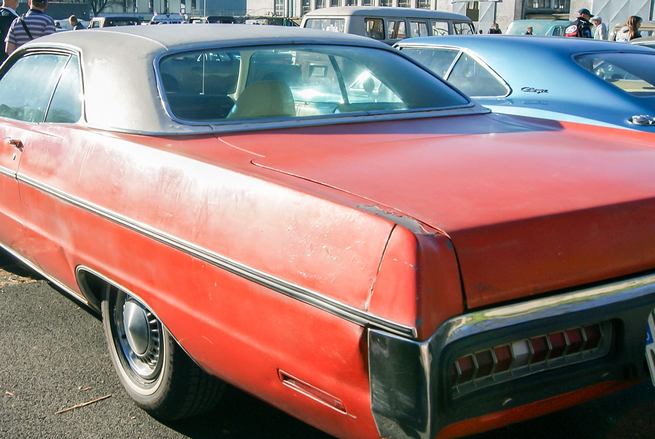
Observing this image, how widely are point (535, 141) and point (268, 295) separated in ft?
4.34

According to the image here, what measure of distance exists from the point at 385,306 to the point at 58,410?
1628 mm

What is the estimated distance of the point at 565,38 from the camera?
18.2 ft

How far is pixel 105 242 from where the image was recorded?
2.58 meters

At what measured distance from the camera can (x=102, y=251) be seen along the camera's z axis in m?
2.61

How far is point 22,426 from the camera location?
2.64 meters

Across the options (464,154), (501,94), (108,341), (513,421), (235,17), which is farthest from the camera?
(235,17)

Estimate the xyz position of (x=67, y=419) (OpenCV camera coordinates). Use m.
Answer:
(-0.94, 0.73, 2.69)

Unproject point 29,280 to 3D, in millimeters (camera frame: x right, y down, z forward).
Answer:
(-1682, 343, 4173)

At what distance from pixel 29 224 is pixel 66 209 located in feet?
1.49

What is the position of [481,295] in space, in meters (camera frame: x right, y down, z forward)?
(0.36, 0.18, 1.74)

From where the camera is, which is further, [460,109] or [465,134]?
[460,109]

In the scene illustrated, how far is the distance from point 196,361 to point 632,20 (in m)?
10.3

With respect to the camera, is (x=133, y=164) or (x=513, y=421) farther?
(x=133, y=164)

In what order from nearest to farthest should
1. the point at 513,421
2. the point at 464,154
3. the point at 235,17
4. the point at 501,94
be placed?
the point at 513,421 < the point at 464,154 < the point at 501,94 < the point at 235,17

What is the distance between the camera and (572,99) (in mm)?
4859

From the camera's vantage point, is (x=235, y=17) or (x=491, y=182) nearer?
(x=491, y=182)

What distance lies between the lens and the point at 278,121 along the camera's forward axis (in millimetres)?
2844

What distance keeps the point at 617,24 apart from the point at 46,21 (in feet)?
82.0

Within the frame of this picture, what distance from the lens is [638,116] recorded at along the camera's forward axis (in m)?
4.54

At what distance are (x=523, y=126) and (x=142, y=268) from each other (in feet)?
5.58

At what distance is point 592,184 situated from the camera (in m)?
2.10

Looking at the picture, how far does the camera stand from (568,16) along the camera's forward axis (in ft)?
90.8
